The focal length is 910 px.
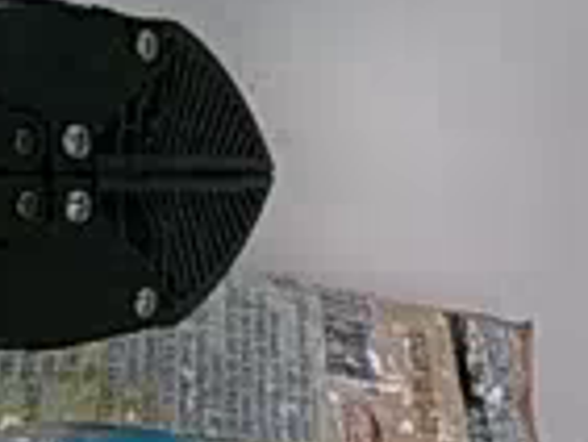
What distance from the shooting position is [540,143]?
452 mm

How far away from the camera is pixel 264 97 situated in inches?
14.54

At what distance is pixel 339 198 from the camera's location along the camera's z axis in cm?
36.8

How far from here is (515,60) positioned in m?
0.471

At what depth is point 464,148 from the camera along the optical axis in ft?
1.371

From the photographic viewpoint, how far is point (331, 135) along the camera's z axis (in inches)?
14.92

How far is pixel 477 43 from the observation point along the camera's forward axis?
1.503 feet
